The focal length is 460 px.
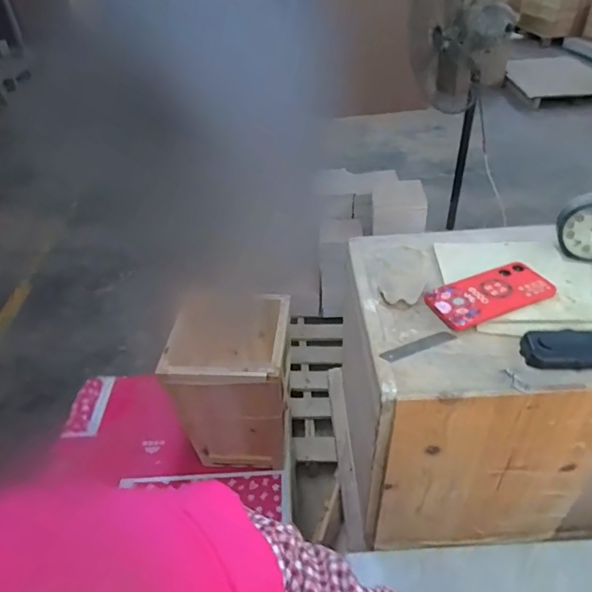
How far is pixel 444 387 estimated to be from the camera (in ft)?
1.735

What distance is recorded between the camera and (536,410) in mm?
522

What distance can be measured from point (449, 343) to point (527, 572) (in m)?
0.407

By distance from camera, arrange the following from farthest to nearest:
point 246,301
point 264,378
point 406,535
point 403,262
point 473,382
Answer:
point 246,301 > point 264,378 > point 406,535 > point 403,262 > point 473,382

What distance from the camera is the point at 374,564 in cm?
69.1

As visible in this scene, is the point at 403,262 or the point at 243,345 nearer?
the point at 403,262

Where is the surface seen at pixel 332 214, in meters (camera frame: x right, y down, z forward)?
(0.145, -0.326, 1.828)

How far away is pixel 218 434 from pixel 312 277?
3.271 feet

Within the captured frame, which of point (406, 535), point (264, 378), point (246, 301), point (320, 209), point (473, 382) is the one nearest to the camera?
point (473, 382)

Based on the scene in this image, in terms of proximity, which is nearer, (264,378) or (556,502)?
(556,502)

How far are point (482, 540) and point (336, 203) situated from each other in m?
1.322

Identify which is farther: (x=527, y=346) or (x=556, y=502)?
(x=556, y=502)

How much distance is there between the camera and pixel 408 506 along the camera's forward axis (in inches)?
26.03

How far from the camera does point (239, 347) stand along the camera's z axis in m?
1.116

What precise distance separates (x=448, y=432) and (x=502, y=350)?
0.123 metres

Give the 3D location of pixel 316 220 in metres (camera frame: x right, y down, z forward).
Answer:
(0.082, -0.301, 1.845)

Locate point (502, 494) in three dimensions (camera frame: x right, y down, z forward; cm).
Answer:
(28.9, 27.8, 64.2)

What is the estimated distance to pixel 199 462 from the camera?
3.823ft

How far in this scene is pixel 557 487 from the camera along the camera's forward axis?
639mm

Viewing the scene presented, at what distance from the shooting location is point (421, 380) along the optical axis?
1.760 ft

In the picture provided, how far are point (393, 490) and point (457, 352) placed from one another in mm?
221

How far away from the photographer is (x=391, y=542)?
28.60 inches

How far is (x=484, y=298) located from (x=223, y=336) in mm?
643
